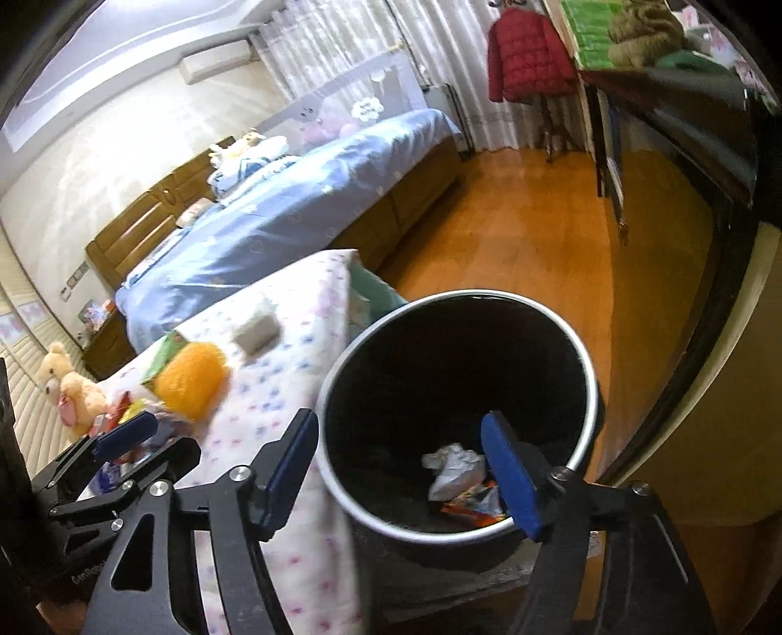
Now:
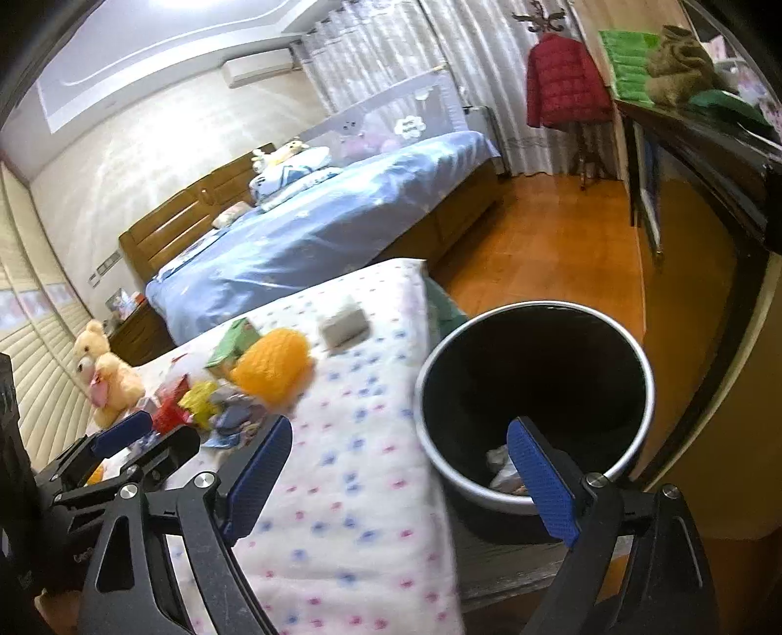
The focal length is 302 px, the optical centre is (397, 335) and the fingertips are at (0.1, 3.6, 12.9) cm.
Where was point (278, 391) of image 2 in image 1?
[194, 406]
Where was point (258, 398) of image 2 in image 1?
[178, 415]
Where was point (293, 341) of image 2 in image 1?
[207, 354]
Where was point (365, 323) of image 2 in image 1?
[276, 329]
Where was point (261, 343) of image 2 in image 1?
[176, 360]
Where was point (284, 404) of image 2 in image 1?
[202, 419]
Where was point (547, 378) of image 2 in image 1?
[482, 374]
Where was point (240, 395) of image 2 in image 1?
[162, 413]
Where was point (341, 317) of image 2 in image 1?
[250, 326]
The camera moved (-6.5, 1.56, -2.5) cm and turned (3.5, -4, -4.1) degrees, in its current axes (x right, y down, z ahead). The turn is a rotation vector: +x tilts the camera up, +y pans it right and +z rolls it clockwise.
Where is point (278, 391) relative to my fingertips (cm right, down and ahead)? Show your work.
Match in image 1: (194, 406)
Lens distortion: too large to triangulate
Depth ≈ 25.5 cm
Right of the camera ≈ -10.8 cm
Down from the camera ≈ 5.0 cm
From the fingertips = (right, down, depth) - fingertips = (-10.8, 5.0, 25.5) - (0.1, 3.6, 12.9) = (-10.9, 1.4, 12.6) cm
Between the fingers? no
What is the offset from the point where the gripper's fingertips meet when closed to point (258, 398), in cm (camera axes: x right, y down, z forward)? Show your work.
Match in image 1: (178, 415)
Lens distortion: too large to triangulate
Depth ≈ 25.4 cm
Right of the camera ≈ -12.9 cm
Down from the camera ≈ 5.8 cm
From the fingertips = (right, down, depth) - fingertips = (-12.9, 5.8, 25.4) - (0.1, 3.6, 12.9) = (-13.0, 2.2, 12.5) cm
Between the fingers? no
